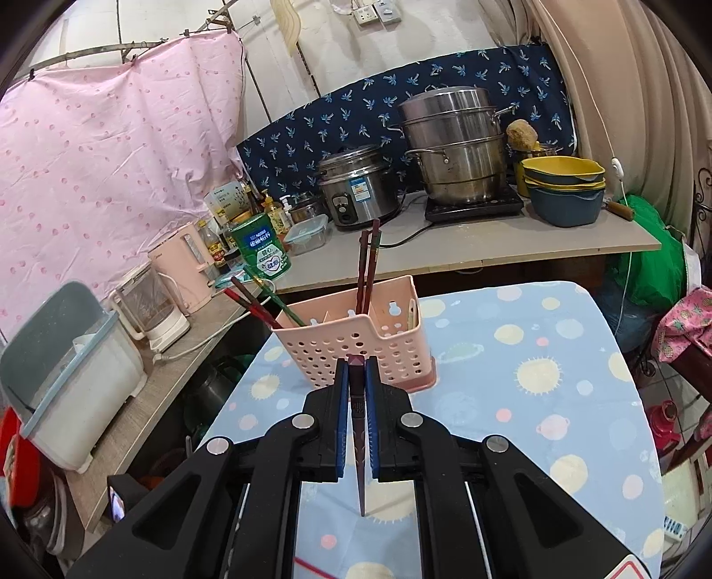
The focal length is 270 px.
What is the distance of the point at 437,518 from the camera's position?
0.039 meters

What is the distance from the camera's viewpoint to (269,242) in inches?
29.84

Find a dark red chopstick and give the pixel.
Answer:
(359, 454)

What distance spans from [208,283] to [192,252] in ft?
0.380

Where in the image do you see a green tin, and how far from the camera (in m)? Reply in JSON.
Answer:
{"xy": [263, 247], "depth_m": 0.751}

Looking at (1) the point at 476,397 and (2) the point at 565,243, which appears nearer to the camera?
(1) the point at 476,397

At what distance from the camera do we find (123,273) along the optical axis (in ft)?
2.089

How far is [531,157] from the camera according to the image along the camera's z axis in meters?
0.585

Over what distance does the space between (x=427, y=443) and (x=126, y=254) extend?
0.988 m

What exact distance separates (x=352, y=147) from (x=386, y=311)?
901 millimetres

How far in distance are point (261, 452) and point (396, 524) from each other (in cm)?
26.1

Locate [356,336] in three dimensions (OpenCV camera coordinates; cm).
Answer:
(-0.1, 4.3, 32.3)

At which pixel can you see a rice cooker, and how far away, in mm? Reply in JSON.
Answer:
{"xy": [356, 187], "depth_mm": 814}

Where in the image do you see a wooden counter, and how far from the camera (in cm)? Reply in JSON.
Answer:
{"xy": [467, 254], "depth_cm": 56.1}

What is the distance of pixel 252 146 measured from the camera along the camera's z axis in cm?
110.2

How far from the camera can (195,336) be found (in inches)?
23.84

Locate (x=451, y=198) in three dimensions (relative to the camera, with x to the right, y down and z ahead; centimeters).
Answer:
(25.8, -27.6, 69.0)

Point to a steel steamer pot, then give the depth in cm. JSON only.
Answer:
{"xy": [458, 147], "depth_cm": 57.7}

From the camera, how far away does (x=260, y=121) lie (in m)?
1.102

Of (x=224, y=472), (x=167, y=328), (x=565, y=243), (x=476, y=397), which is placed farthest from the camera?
(x=167, y=328)

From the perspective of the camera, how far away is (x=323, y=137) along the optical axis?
100.4 cm

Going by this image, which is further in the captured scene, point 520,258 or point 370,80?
point 370,80

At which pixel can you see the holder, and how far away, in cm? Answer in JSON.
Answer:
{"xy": [356, 340], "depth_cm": 32.4}
